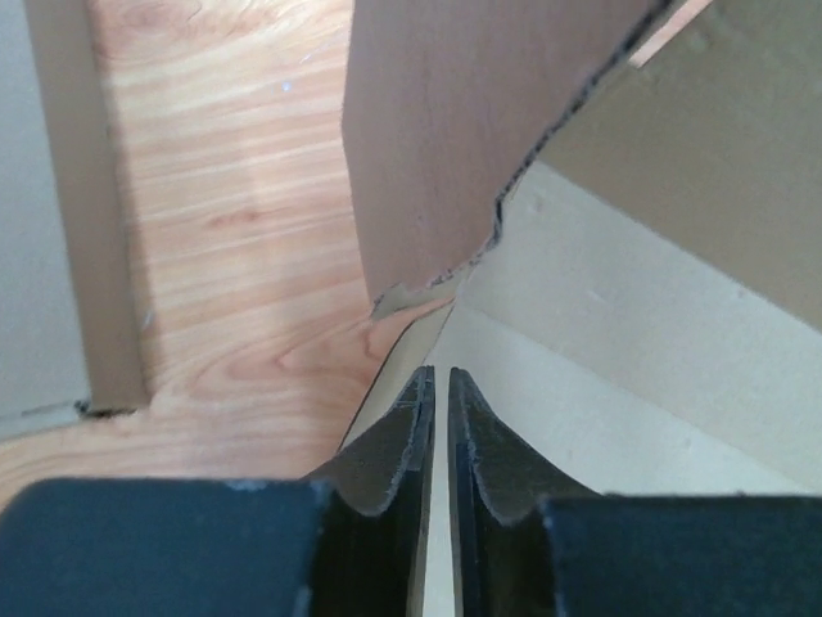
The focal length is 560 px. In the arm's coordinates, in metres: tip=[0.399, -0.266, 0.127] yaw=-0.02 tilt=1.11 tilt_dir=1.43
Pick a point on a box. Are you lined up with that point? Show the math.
Box: pixel (13, 320)
Going straight down, the gripper lands at: (382, 399)
Error right in the picture ≈ -0.125 m
Error up in the picture ≈ 0.018 m
Picture right, in the arm's axes = (cos(yaw), sin(yaw)) = (cos(-0.02), sin(-0.02)) = (1.000, -0.020)
Picture up, in the arm's axes = (-sin(yaw), cos(yaw)) = (0.020, 1.000)
Move = error right × picture right + error up × picture up = -0.125 × (1.000, -0.020) + 0.018 × (0.020, 1.000) = (-0.125, 0.020) m
Target = tip + move = (0.399, -0.266) + (-0.125, 0.020) = (0.274, -0.246) m
Distance to move = √((-0.125)² + 0.020²) = 0.127 m
Lined up (within 0.02 m)? 0.127 ≥ 0.02, so no
